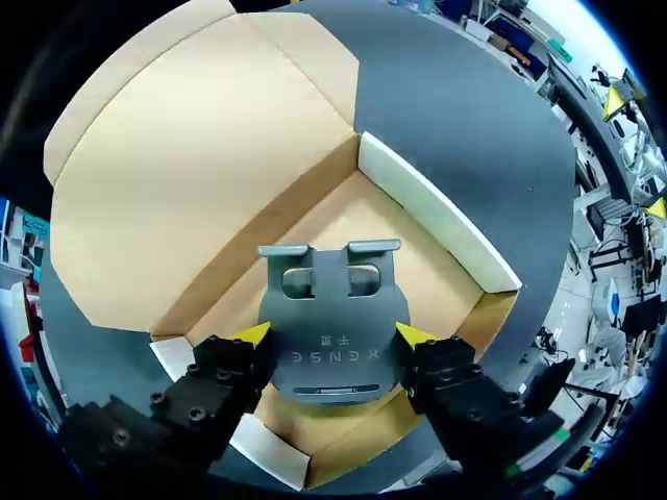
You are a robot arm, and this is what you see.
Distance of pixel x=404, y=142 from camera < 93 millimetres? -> No.
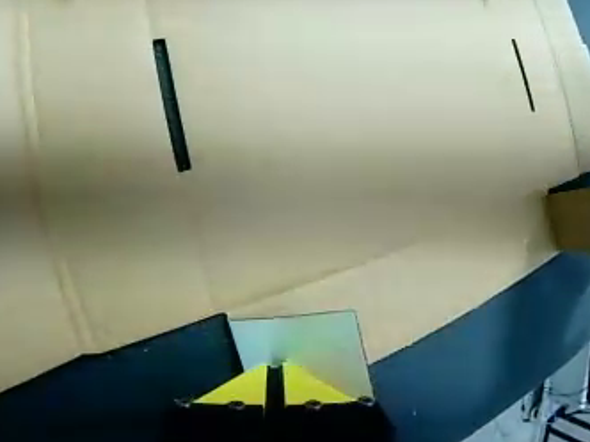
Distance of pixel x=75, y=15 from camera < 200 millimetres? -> Yes.
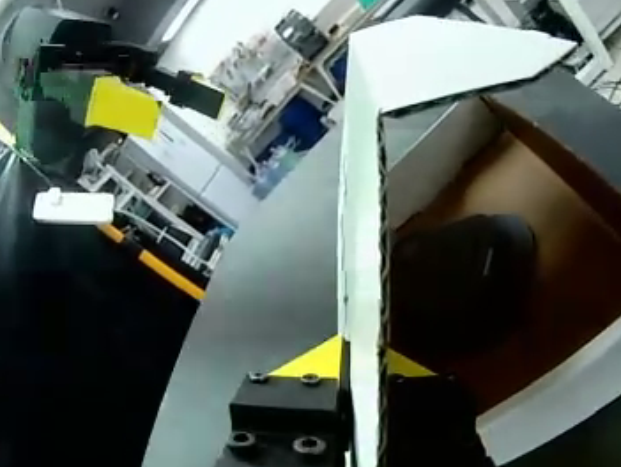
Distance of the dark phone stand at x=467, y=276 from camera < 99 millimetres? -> No.
